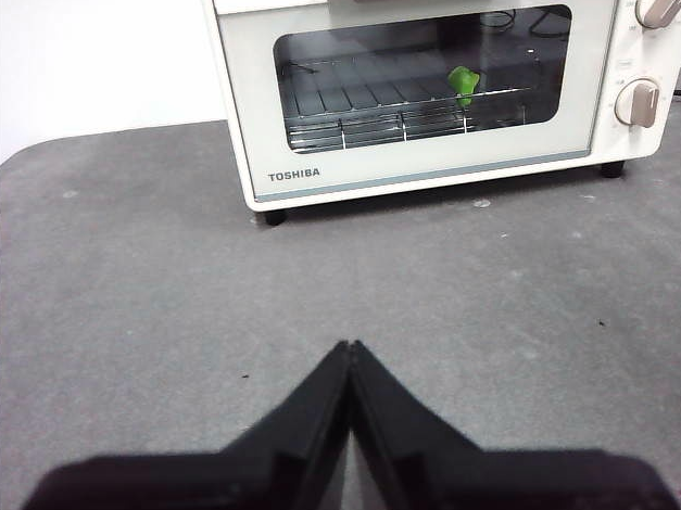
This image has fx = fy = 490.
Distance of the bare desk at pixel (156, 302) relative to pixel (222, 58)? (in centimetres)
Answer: That's roughly 18.1 cm.
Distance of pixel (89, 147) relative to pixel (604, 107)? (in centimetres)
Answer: That's roughly 62.6 cm.
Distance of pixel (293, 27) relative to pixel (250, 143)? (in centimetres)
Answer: That's roughly 9.0 cm.
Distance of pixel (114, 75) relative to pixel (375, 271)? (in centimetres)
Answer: That's roughly 53.5 cm.
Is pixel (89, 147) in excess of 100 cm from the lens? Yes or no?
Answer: No.
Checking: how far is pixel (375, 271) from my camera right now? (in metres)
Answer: Pixel (375, 271) sits about 0.371 m away.
